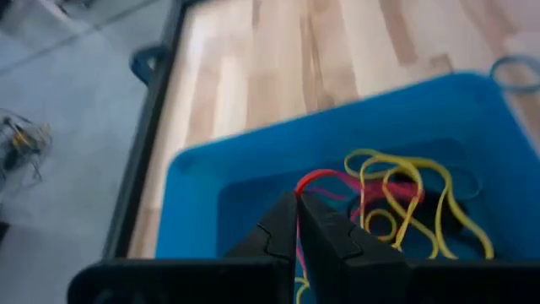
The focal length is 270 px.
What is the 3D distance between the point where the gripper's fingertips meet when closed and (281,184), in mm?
160

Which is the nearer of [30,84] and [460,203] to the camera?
[460,203]

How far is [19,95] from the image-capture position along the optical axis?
306.5cm

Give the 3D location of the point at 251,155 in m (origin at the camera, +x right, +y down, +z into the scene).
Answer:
(-0.019, 0.001, 0.250)

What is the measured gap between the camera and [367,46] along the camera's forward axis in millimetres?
308

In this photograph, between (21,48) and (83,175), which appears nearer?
(83,175)

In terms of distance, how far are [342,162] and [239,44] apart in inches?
10.07

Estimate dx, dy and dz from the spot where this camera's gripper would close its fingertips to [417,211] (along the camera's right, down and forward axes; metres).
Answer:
(0.093, 0.021, 0.084)

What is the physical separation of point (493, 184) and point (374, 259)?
0.183 m

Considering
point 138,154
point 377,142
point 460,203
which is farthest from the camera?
point 138,154

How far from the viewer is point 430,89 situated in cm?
19.0

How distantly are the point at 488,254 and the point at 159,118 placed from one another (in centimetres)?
39.6

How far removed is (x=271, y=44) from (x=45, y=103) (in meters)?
3.294

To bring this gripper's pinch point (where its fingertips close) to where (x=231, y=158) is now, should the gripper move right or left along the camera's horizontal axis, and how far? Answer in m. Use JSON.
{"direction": "left", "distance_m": 0.047}

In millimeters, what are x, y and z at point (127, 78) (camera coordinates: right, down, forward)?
(-1235, -653, 2318)

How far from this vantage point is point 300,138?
0.759ft

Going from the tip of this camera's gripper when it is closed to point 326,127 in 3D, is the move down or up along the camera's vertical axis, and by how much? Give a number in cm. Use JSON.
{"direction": "up", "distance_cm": 4.1}

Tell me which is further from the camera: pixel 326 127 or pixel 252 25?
pixel 252 25

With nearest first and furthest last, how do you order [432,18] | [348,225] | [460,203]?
[348,225]
[460,203]
[432,18]

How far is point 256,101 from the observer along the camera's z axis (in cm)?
33.7

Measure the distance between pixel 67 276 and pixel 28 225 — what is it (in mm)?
707

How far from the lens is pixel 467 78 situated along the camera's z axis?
0.585ft

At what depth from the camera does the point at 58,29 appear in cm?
353.1

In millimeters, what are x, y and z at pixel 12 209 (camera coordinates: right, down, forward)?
(-2024, 430, 2105)

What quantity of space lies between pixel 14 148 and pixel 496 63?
351.3cm

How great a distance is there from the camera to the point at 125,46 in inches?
101.81

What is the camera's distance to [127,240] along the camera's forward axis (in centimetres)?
31.1
